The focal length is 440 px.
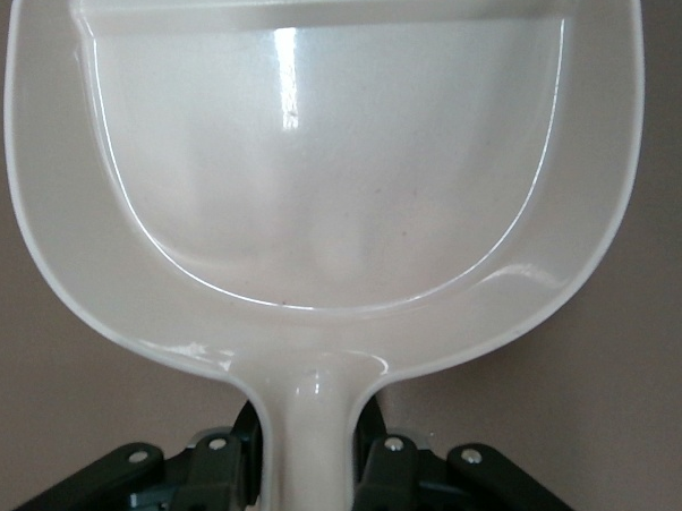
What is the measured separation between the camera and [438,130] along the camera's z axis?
0.643ft

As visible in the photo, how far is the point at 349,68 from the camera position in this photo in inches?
7.76

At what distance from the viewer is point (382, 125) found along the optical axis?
0.646ft

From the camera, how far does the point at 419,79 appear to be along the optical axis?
0.20m

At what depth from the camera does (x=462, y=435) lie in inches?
8.07

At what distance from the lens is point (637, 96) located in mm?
183

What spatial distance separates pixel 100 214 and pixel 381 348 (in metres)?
0.13

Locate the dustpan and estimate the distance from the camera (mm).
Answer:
[315,154], 198 mm

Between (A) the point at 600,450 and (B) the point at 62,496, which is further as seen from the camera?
(A) the point at 600,450

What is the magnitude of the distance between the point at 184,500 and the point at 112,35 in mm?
202

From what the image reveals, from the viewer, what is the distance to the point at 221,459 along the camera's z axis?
10.9cm

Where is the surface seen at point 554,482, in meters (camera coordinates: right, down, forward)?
(0.101, 0.107, 0.204)

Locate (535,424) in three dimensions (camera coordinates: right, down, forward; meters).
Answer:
(0.091, 0.079, 0.202)

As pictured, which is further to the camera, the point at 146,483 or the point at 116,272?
the point at 116,272

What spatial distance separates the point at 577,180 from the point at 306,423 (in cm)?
14.5

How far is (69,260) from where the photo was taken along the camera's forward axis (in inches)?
6.20

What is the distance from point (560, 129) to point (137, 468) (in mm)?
199

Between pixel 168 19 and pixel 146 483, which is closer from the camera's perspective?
pixel 146 483
